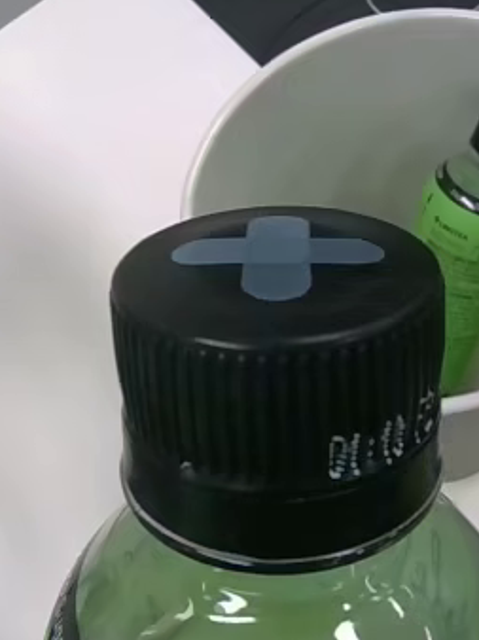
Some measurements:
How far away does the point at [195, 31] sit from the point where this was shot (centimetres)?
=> 73.5 centimetres
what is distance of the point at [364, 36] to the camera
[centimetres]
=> 38.0 centimetres
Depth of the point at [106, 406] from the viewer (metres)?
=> 0.584 metres
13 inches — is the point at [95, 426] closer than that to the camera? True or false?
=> False
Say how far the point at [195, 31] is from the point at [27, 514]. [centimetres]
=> 46.8 centimetres
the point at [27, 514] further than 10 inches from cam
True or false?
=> True
